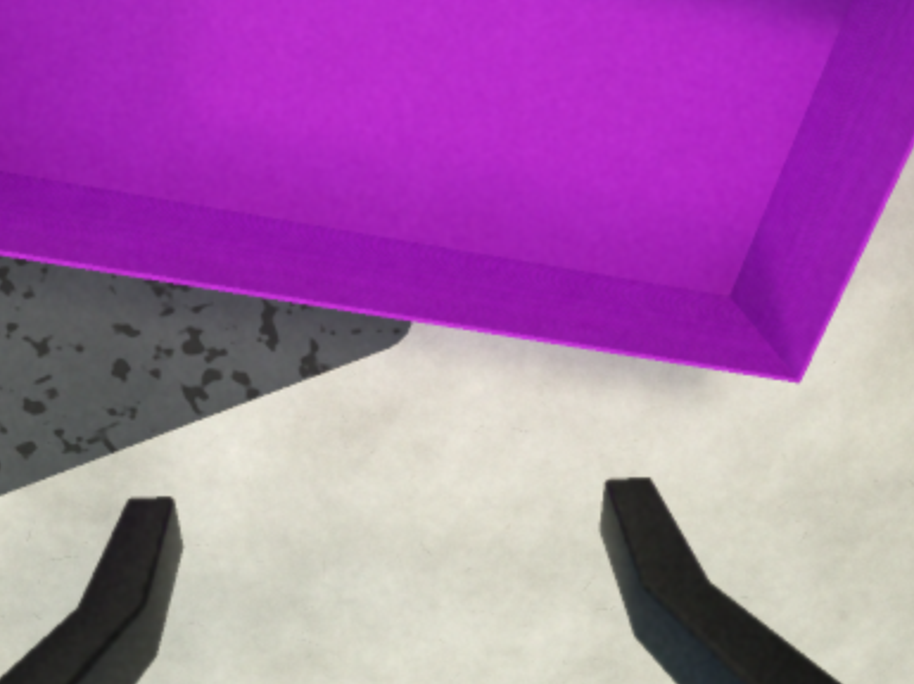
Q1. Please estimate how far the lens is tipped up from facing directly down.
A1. Approximately 28°.

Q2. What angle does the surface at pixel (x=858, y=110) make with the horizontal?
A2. Approximately 90°.

